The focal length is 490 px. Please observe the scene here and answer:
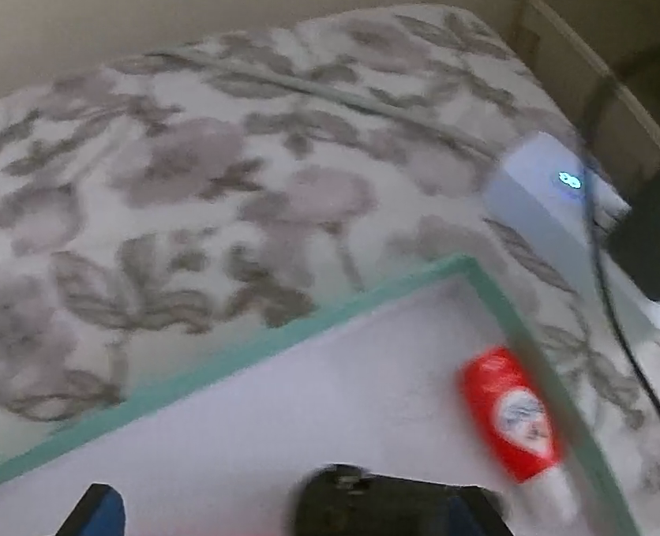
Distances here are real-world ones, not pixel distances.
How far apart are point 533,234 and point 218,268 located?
0.494ft

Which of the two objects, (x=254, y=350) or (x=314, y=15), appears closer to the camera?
(x=254, y=350)

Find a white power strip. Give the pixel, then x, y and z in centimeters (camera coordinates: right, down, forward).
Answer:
(548, 189), at (10.4, -4.1, 21.5)

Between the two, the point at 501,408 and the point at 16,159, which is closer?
the point at 501,408

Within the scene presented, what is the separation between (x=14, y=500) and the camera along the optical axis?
0.492 ft

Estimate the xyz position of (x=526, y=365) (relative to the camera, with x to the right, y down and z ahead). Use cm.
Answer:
(7.7, 3.5, 17.7)

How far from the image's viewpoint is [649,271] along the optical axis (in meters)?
0.181

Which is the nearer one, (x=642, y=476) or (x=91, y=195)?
(x=642, y=476)

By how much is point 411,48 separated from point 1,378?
31.7cm

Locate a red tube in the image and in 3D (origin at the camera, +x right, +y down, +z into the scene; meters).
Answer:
(512, 422), at (0.068, 0.054, 0.163)

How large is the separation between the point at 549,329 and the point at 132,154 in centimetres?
23.1

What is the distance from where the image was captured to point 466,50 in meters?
0.318

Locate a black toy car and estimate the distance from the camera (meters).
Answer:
(374, 525), 0.138 meters

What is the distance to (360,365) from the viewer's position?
0.190 metres

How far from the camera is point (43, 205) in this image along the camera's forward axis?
23.1 cm

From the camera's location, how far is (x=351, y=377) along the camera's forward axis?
18.7 centimetres

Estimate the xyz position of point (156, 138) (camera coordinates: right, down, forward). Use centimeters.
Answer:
(-9.4, -7.6, 25.5)

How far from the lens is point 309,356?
0.188 meters

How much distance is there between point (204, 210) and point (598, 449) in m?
0.200

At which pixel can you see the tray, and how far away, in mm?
(193, 387), 162 mm

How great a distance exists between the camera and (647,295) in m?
0.188
